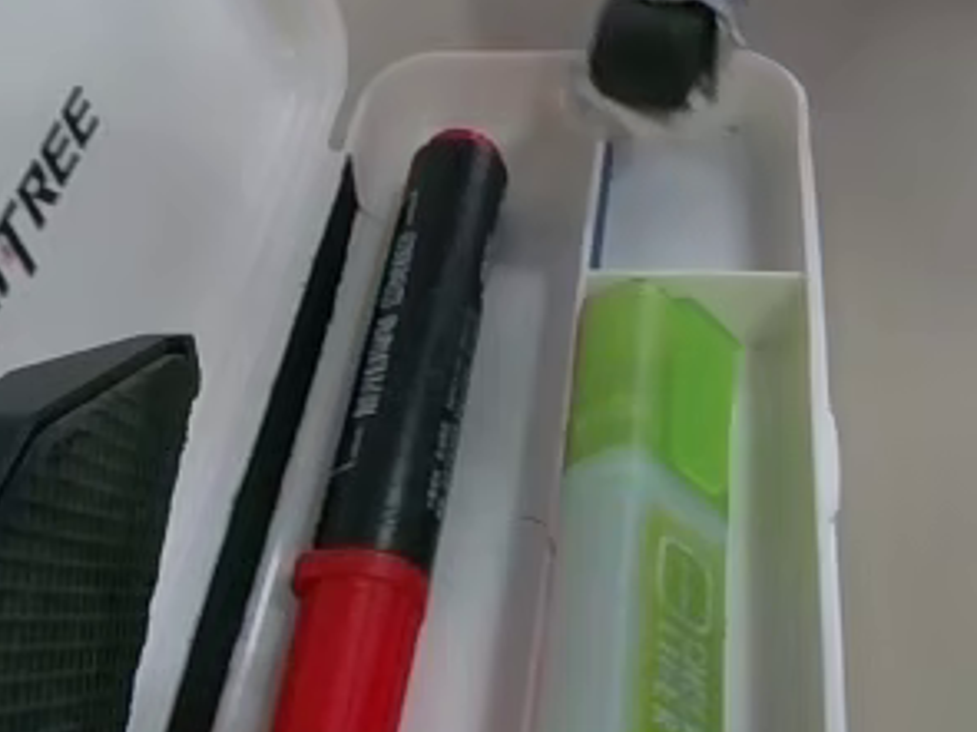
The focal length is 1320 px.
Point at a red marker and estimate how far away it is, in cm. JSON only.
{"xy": [365, 564], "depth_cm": 18.4}
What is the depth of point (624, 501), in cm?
18.6
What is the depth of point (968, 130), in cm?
25.8
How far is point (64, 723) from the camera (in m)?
0.075
